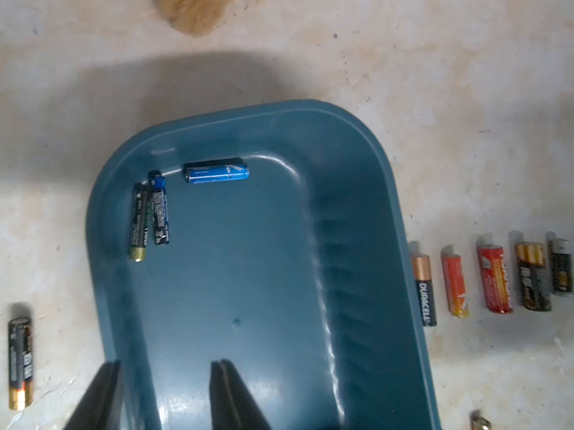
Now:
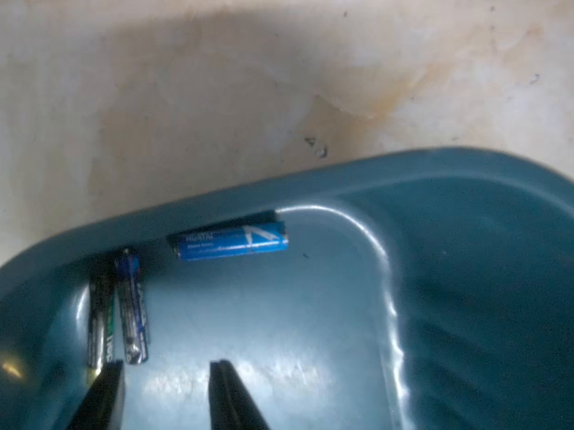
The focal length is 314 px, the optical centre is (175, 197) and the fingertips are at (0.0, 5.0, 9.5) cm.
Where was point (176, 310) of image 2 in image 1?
[186, 212]
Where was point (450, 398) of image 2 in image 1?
[337, 261]
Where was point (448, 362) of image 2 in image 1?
[335, 238]
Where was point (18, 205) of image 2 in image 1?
[90, 148]
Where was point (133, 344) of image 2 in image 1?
[161, 232]
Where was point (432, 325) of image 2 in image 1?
[326, 220]
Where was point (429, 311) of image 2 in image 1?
[324, 213]
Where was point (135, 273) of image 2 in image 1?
[163, 188]
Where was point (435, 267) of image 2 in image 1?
[323, 184]
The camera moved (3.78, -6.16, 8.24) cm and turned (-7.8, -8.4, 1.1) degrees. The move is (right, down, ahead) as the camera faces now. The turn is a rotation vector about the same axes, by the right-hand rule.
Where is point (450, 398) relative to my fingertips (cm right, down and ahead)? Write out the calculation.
Match in image 1: (337, 261)
Lens distortion: small
Corrected for the turn = (337, 261) rotated by (7.8, 8.4, -1.1) degrees = (398, 217)
Parallax in y = 217 − 398 = -181 px
Pixels from centre = 217 − 197 = 20 px
Depth = (focal length × move down − pixels from centre × move ahead) / parallax = (314 × (-6.16) − 20 × 8.24) / (-181) = (-1934.24 − 164.8) / (-181) = -2099.04 / (-181) = 11.6 cm
Right of the camera ≈ 10.2 cm
Down from the camera ≈ 6.9 cm
Offset = (right, down, depth) − fingertips = (10.2, 6.9, 11.6) − (0.0, 5.0, 9.5) = (10.2, 1.9, 2.1) cm
Would the fingertips close on that exact spot? no
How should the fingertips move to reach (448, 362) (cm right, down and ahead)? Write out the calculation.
Match in image 1: (335, 238)
Lens distortion: small
Corrected for the turn = (335, 238) rotated by (7.8, 8.4, -1.1) degrees = (397, 193)
Parallax in y = 193 − 362 = -169 px
Pixels from centre = 193 − 197 = -4 px
Depth = (focal length × move down − pixels from centre × move ahead) / parallax = (314 × (-6.16) − (-4) × 8.24) / (-169) = (-1934.24 − (-32.96)) / (-169) = -1901.28 / (-169) = 11.3 cm
Right of the camera ≈ 9.9 cm
Down from the camera ≈ 5.5 cm
Offset = (right, down, depth) − fingertips = (9.9, 5.5, 11.3) − (0.0, 5.0, 9.5) = (9.9, 0.5, 1.8) cm
Would the fingertips close on that exact spot? no
